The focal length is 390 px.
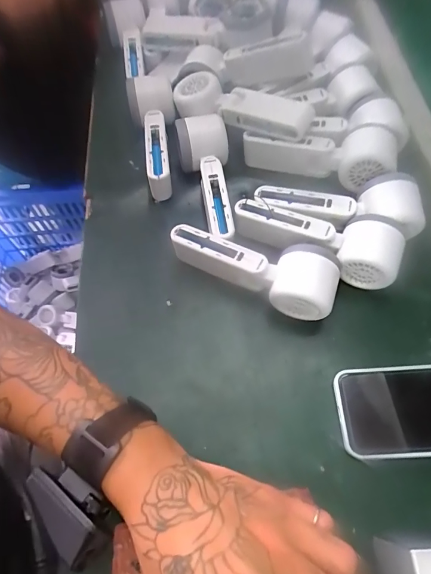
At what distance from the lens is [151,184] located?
1.373 feet

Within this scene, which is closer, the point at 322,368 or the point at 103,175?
the point at 322,368

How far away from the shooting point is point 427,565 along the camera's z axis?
229 mm

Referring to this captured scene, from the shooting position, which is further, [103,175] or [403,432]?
[103,175]

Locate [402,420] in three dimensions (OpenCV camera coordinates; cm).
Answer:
(15.9, 11.4, 33.1)

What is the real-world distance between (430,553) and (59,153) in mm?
798

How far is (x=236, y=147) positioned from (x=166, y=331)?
0.756ft

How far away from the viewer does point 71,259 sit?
99.9 centimetres

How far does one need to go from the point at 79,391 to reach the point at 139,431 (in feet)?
0.177

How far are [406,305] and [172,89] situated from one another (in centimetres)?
35.3

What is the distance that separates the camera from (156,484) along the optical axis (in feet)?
0.801

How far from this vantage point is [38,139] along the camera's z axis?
28.05 inches

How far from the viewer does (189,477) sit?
25.3cm

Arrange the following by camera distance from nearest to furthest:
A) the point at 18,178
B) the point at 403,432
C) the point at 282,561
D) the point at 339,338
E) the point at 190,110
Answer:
the point at 282,561
the point at 403,432
the point at 339,338
the point at 190,110
the point at 18,178

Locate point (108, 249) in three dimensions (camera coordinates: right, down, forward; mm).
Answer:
(-121, -42, 442)

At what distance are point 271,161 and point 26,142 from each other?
51.5 cm

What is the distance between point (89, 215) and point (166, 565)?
352 mm

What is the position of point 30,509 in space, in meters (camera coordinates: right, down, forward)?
(-0.201, 0.242, 0.424)

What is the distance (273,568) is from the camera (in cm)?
21.4

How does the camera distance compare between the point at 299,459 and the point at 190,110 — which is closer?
the point at 299,459

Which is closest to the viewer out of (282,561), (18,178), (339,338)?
(282,561)

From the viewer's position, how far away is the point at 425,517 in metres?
0.305

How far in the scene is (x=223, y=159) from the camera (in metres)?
0.464
